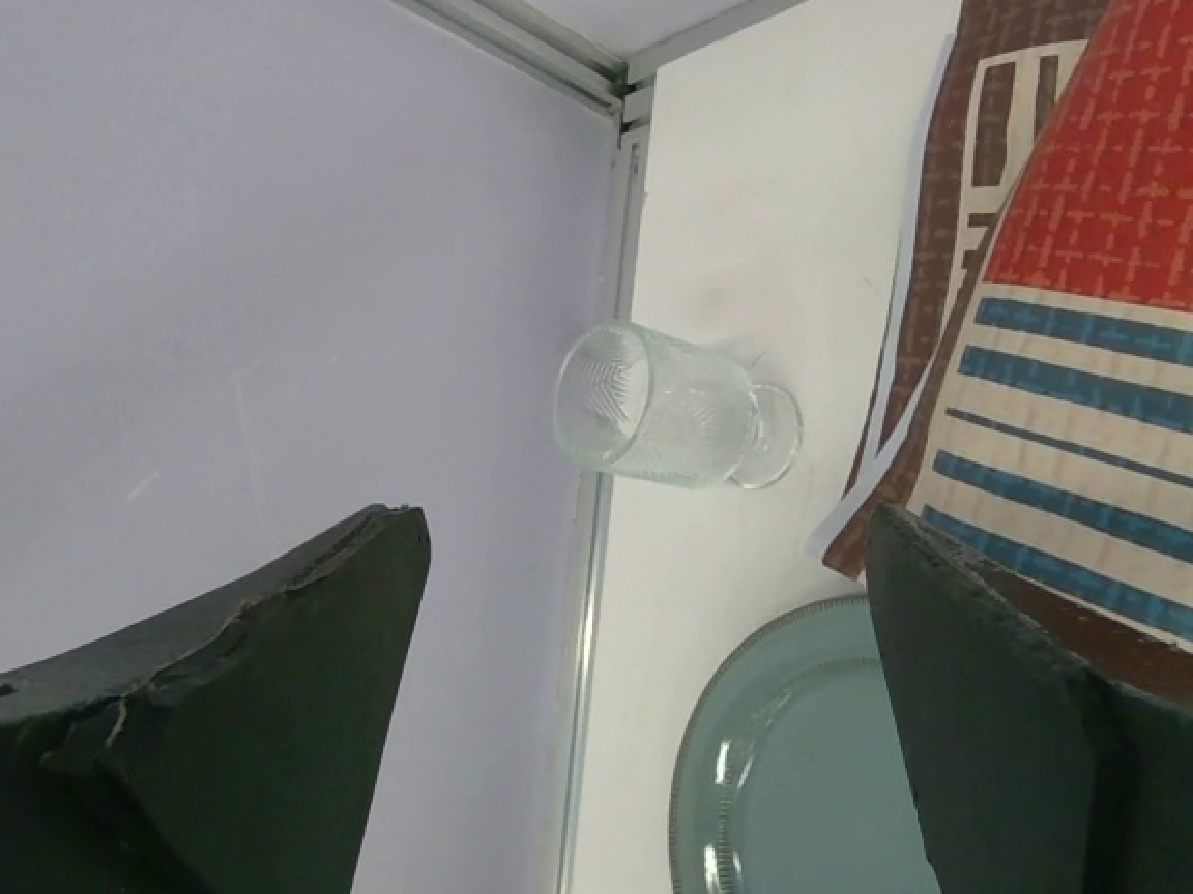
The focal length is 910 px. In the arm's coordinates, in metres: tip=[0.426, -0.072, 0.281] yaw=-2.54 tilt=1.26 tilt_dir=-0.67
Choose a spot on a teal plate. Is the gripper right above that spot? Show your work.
Teal plate: at (792, 785)
Spot straight below the gripper: (1108, 622)
Offset right in the image ≈ -0.145 m
Offset up in the image ≈ -0.066 m
Image right, in the arm's axes = (cos(yaw), sin(yaw)) = (cos(-2.54), sin(-2.54)) = (-0.824, -0.566)
Image up, in the arm's axes = (-sin(yaw), cos(yaw)) = (0.566, -0.824)
Move = offset right · image right + offset up · image up = -0.145 · (-0.824, -0.566) + (-0.066) · (0.566, -0.824) = (0.082, 0.136) m
New position = tip + move = (0.426, -0.072) + (0.082, 0.136) = (0.508, 0.064) m
Length of the move = √(0.082² + 0.136²) = 0.159 m
Lined up (within 0.02 m)? 0.159 ≥ 0.02, so no
